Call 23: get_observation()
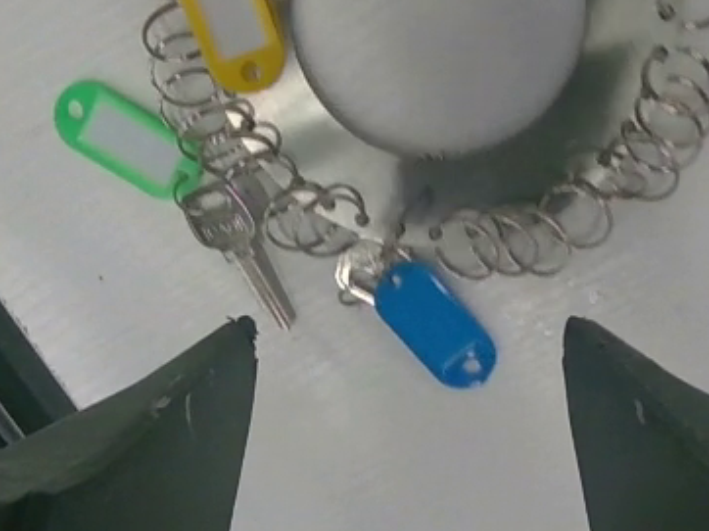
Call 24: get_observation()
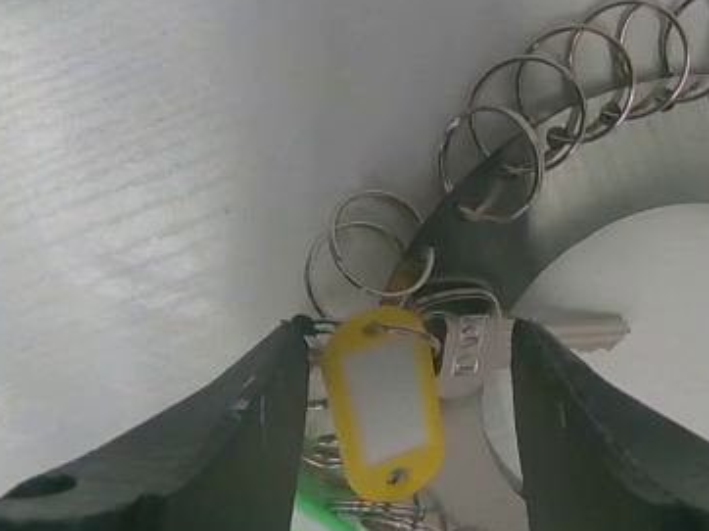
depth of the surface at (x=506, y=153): 15.1 centimeters
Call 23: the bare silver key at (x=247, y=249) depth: 24.7 centimeters
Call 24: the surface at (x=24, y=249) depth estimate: 15.6 centimeters
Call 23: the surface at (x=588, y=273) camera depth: 23.6 centimeters
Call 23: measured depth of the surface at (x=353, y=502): 26.8 centimeters
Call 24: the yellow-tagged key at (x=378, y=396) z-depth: 15.3 centimeters
